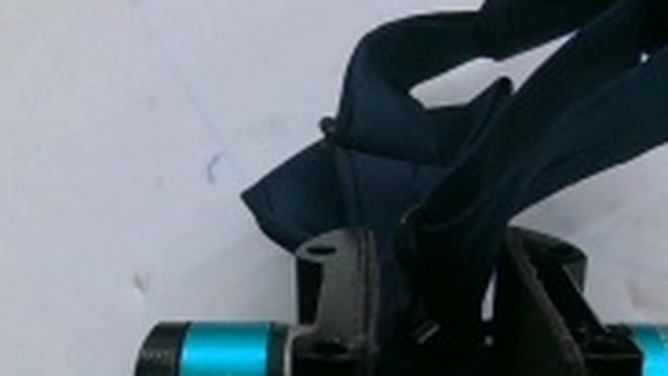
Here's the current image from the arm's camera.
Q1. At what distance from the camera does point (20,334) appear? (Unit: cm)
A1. approx. 18.3 centimetres

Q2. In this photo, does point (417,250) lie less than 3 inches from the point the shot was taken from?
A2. no

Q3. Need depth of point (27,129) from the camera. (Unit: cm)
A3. approx. 21.8 centimetres

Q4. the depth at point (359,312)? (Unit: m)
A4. approx. 0.083 metres

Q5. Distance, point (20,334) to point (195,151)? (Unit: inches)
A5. approx. 2.4 inches

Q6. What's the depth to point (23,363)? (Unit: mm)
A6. approx. 179 millimetres

